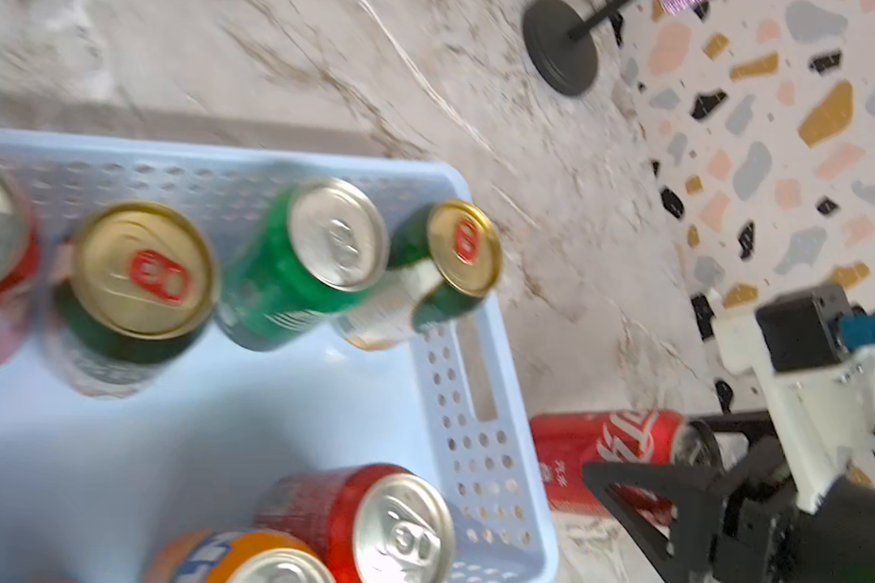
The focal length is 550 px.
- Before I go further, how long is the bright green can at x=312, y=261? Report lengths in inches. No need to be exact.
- My estimate is 4 in.
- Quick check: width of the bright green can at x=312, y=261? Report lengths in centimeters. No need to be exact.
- Approximately 5 cm.
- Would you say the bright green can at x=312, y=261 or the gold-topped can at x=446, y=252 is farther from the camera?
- The gold-topped can is deeper.
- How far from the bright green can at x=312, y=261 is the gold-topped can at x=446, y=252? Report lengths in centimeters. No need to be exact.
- Around 8 cm.
